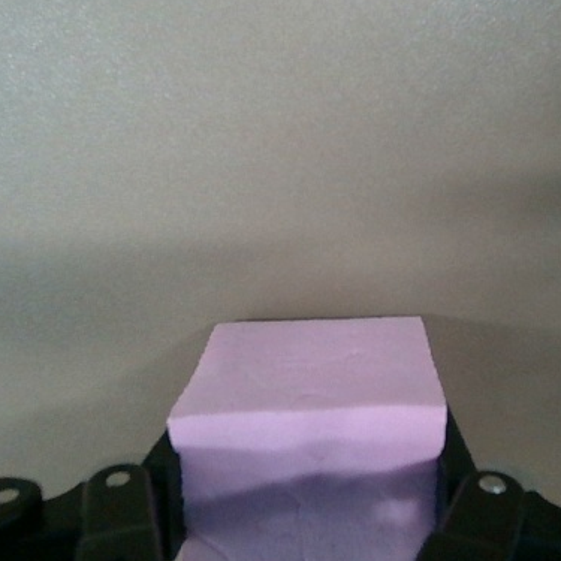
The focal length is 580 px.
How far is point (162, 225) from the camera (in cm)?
17.6
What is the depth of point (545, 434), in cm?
18.9
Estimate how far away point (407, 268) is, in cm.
17.9
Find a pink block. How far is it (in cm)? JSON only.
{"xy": [308, 422], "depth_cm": 12.4}
